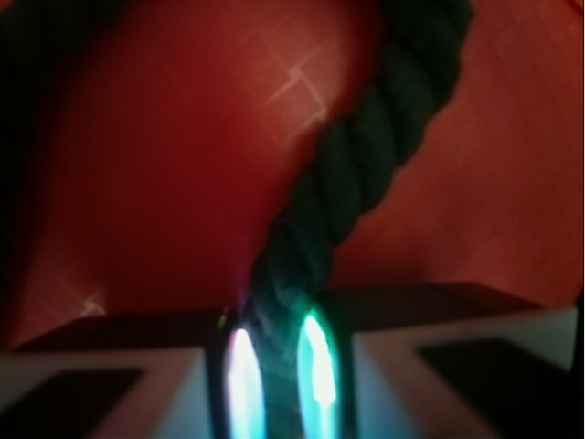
### I'd like the distance from the camera to point (39, 324).
[A] 0.04 m
[B] 0.06 m
[C] 0.02 m
[D] 0.01 m
B

### Range to point (200, 290)?
[A] 0.08 m
[B] 0.11 m
[C] 0.06 m
[D] 0.16 m
C

### How far off is point (39, 324) from point (200, 290)?
[A] 0.02 m
[B] 0.03 m
B

